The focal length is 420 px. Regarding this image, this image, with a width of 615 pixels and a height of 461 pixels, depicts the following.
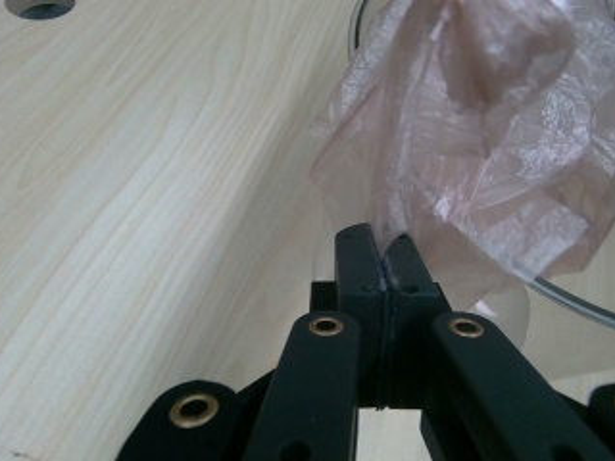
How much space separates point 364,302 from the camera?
83mm

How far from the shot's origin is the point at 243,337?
233 mm

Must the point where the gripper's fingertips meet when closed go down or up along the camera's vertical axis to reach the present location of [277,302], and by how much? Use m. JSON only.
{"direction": "down", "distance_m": 0.035}

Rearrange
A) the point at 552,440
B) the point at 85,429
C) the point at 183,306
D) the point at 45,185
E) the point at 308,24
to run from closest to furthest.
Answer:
the point at 552,440 < the point at 85,429 < the point at 183,306 < the point at 45,185 < the point at 308,24

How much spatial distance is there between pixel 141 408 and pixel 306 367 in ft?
0.59

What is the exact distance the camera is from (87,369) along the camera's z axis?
21.7cm

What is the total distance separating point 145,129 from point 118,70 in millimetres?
65

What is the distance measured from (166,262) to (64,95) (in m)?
0.16

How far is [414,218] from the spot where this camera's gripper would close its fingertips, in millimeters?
21

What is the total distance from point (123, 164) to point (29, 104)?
84 mm

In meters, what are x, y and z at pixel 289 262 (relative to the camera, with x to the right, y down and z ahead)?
(-0.011, 0.020, 0.260)

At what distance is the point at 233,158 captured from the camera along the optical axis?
0.29 m

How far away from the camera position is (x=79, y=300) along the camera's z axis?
0.766 ft

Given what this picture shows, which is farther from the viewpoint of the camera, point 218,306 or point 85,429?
point 218,306

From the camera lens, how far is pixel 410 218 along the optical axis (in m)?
0.12

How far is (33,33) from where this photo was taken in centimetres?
33.3

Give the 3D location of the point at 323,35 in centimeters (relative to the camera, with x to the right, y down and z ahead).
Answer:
(1.5, -17.7, 37.7)

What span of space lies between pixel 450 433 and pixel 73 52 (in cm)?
36.9

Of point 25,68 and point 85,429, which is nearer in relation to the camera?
point 85,429

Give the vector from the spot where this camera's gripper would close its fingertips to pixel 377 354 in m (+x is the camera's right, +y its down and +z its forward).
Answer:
(-0.002, 0.017, -0.030)

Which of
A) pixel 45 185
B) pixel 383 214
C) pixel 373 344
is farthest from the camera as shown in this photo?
pixel 45 185

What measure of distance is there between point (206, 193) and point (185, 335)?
94 mm

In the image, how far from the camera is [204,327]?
234 millimetres

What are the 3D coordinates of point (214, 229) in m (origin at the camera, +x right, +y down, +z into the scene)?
(-0.058, -0.001, 0.265)

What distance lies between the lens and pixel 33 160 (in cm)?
27.5

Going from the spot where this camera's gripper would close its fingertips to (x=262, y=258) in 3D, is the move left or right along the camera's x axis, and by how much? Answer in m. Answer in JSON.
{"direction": "left", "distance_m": 0.044}
